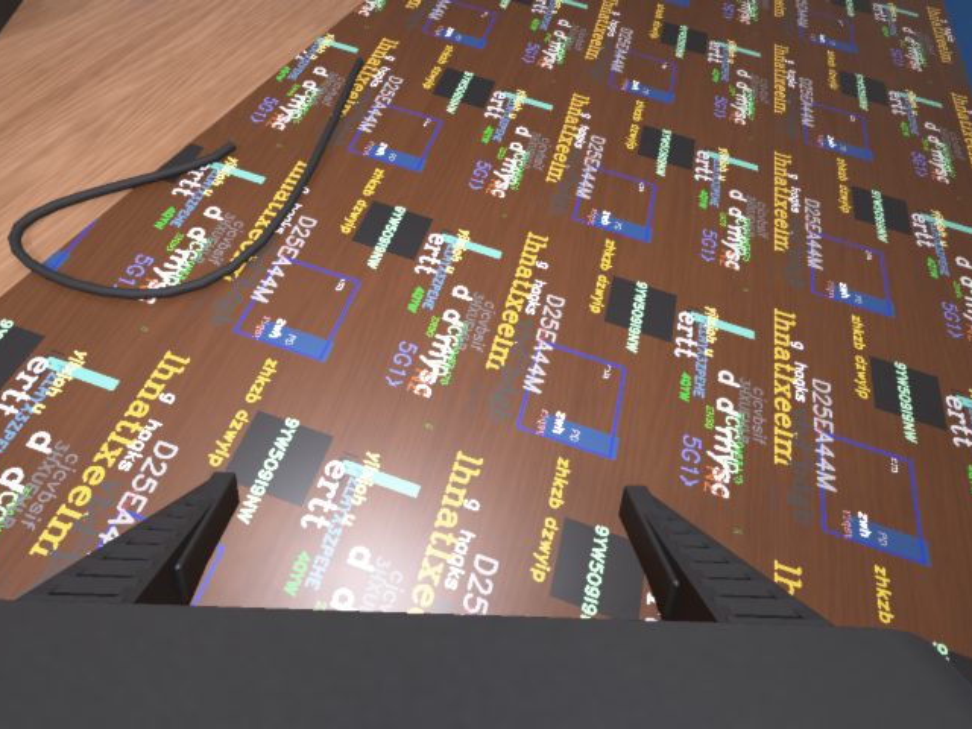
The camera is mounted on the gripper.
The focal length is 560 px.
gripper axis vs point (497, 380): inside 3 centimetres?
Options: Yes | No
No

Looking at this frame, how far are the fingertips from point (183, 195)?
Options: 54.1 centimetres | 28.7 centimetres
28.7 centimetres

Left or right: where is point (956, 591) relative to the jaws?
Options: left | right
right

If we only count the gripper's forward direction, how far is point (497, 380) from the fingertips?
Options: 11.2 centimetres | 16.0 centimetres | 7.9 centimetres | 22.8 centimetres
16.0 centimetres

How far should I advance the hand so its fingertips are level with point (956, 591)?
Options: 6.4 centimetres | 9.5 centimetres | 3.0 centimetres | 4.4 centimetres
9.5 centimetres

